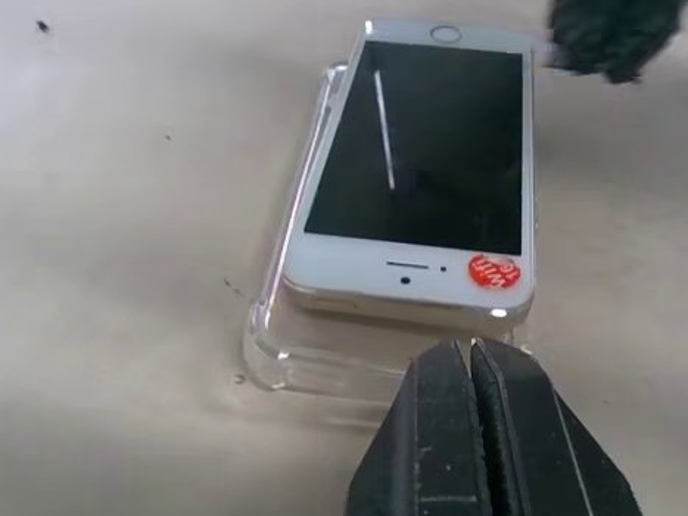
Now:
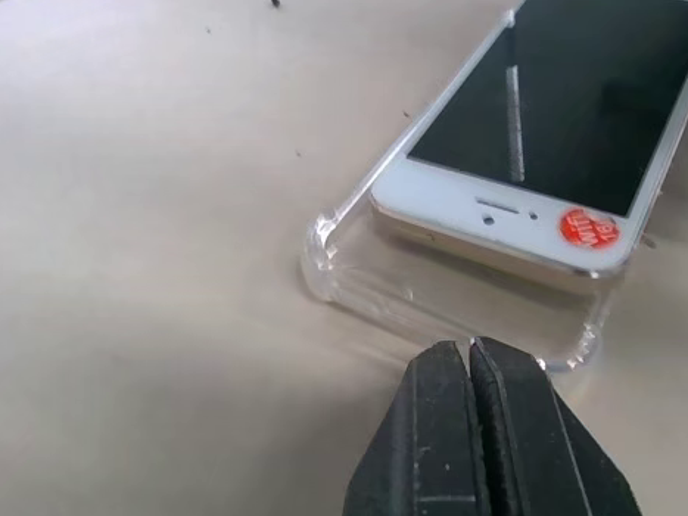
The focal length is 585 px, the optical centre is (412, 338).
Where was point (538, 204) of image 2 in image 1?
moved
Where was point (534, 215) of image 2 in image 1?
moved
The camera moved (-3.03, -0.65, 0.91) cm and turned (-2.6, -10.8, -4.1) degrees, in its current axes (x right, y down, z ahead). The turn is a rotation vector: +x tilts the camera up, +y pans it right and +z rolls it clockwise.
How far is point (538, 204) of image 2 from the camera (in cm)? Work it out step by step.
In image 1: it moved, so can't triangulate
Depth ≈ 11.5 cm
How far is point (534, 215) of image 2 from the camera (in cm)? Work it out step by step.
In image 1: it moved, so can't triangulate
Depth ≈ 11.4 cm
